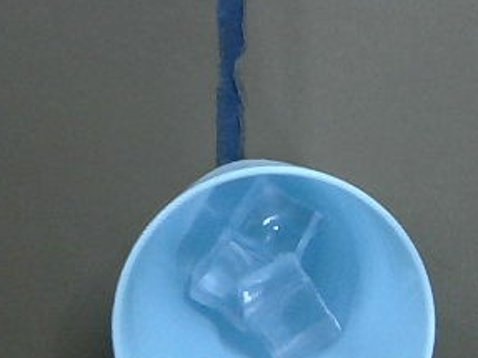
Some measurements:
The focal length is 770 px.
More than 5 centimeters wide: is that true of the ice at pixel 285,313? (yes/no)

No.

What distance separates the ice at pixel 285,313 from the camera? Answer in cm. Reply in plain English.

The depth of the ice at pixel 285,313 is 25.4 centimeters.

